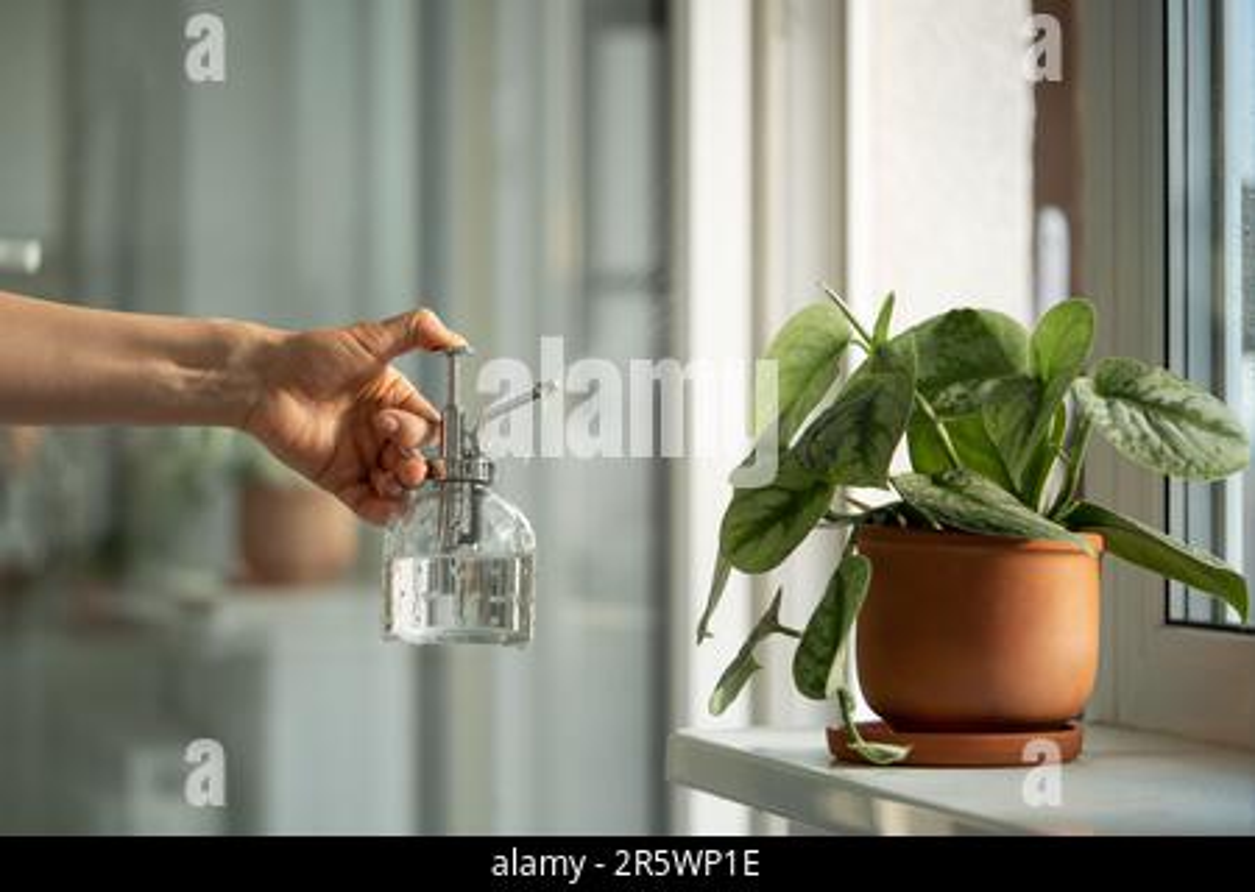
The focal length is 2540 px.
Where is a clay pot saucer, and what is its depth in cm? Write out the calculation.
Position in the image: (966, 745)
Opposite edges: (829, 742), (1080, 745)
Apparent span = √((1080 - 829)² + (745 - 742)²) = 251 px
True span ≈ 13.3 cm
Distance = focal length · true span / apparent span = 2540 · 13.3 / 251 = 134.6 cm
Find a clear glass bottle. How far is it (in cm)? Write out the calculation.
Position in the image: (461, 547)
Opposite edges: (455, 642), (464, 352)
Apparent span = √((464 - 455)² + (642 - 352)²) = 290 px
True span ≈ 16.1 cm
Distance = focal length · true span / apparent span = 2540 · 16.1 / 290 = 141.0 cm
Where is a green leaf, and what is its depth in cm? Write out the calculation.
Position in the image: (980, 508)
Opposite edges: (893, 478), (1089, 544)
Apparent span = √((1089 - 893)² + (544 - 478)²) = 207 px
True span ≈ 10.7 cm
Distance = focal length · true span / apparent span = 2540 · 10.7 / 207 = 131.3 cm
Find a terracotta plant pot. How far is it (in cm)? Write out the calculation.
Position in the image: (977, 631)
Opposite edges: (860, 623), (1097, 636)
Apparent span = √((1097 - 860)² + (636 - 623)²) = 237 px
True span ≈ 12.5 cm
Distance = focal length · true span / apparent span = 2540 · 12.5 / 237 = 134.0 cm
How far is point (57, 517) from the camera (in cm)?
184.0
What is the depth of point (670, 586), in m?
2.012
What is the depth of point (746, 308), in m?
1.940
